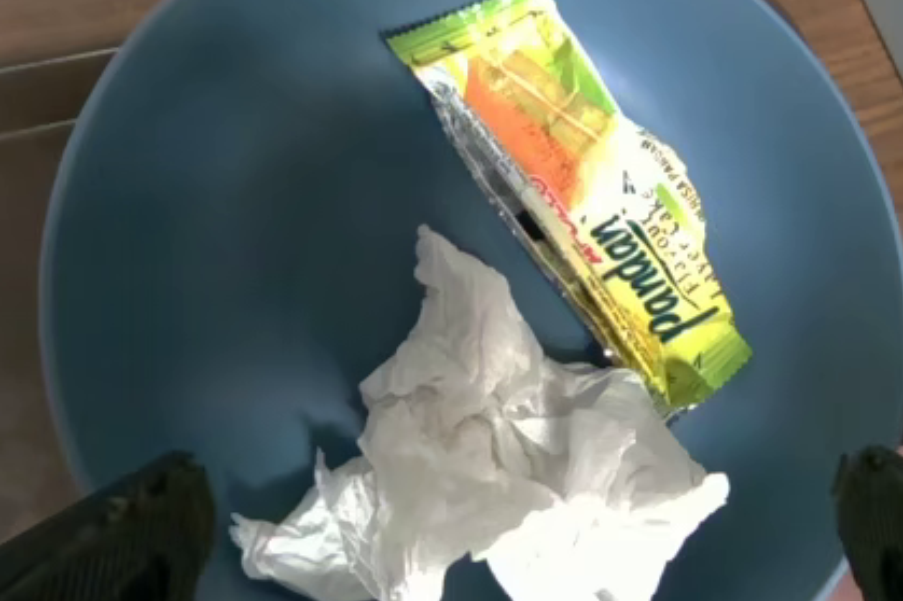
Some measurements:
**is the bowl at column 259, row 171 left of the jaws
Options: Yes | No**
Yes

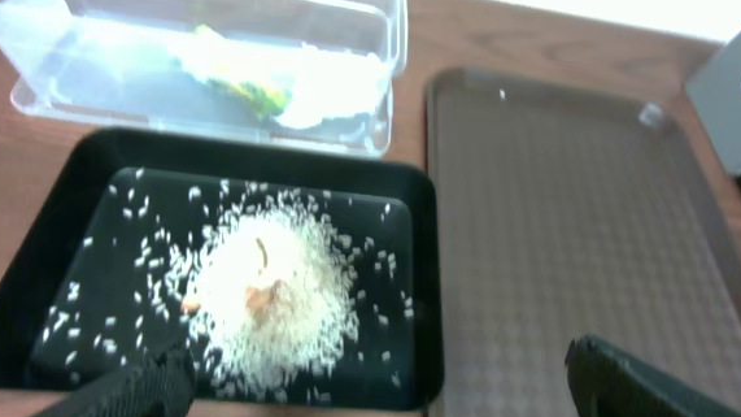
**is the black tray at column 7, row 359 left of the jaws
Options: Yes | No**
Yes

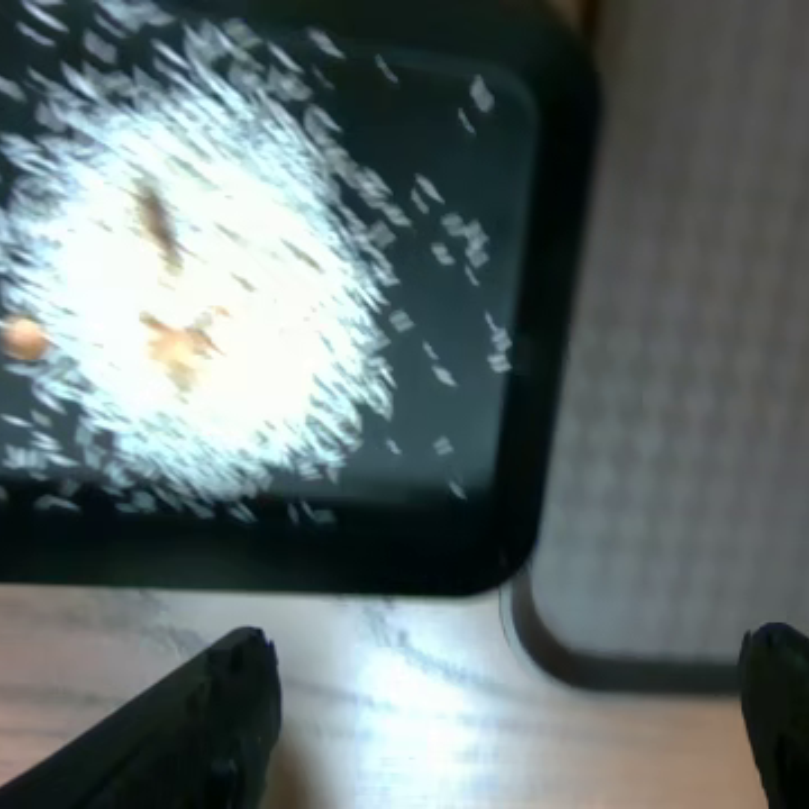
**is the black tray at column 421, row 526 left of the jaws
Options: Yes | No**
Yes

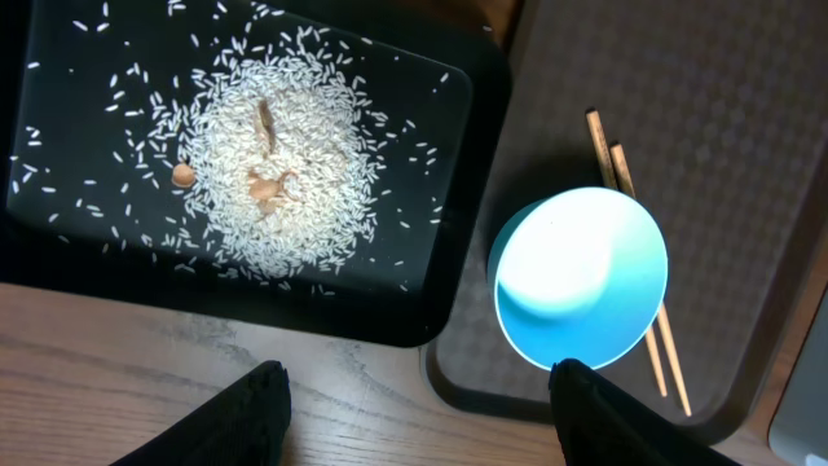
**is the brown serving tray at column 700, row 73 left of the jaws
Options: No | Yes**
No

